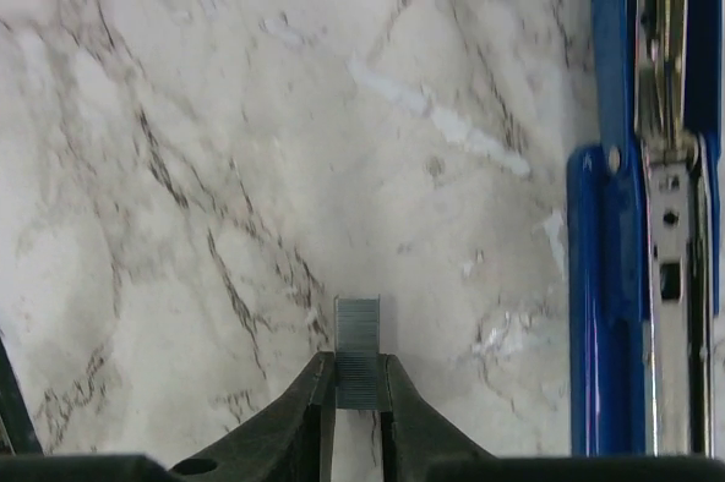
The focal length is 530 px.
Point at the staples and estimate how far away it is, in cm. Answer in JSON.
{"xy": [356, 337], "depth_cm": 16.0}
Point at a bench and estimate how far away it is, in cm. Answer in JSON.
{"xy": [163, 184], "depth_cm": 16.0}
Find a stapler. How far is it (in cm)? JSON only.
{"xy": [598, 307], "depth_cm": 15.0}
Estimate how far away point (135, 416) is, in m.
0.171
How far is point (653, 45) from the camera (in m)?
0.130
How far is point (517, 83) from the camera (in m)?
0.152
